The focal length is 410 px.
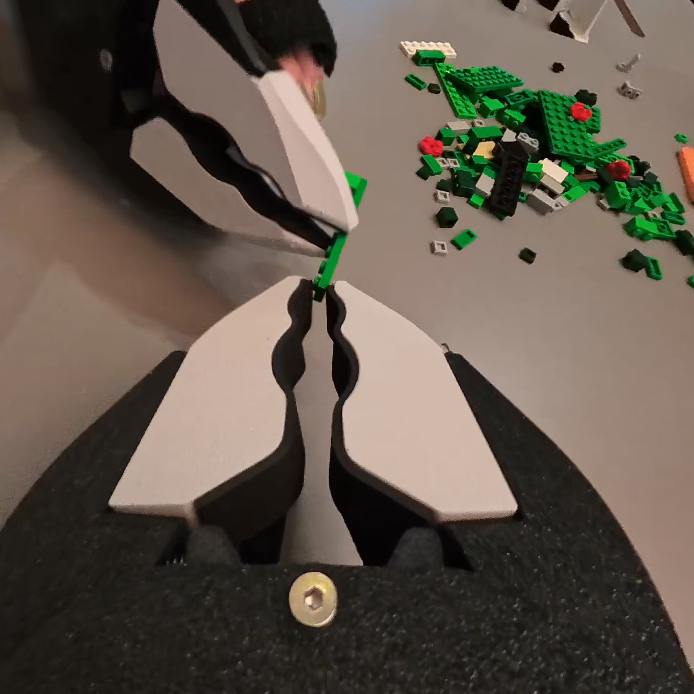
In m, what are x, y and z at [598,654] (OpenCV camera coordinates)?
(0.027, 0.033, 0.050)

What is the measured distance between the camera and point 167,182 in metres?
0.156

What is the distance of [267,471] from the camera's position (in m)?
0.069

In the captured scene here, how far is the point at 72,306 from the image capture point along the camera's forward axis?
16.6 cm

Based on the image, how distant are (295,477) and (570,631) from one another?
45mm

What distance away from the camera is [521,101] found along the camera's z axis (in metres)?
0.305

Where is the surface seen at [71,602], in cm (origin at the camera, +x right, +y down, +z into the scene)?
(-3.5, 3.2, 5.2)

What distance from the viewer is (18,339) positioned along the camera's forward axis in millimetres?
154

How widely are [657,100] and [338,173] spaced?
0.436 metres

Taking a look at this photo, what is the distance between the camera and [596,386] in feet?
0.744

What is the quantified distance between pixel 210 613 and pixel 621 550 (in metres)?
0.057

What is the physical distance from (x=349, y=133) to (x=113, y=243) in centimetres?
16.6

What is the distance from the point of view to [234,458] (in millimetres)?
71

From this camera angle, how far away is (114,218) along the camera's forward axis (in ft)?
0.617

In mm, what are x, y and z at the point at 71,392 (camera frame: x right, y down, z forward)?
(-107, 17, 153)

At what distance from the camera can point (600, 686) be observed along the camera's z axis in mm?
48
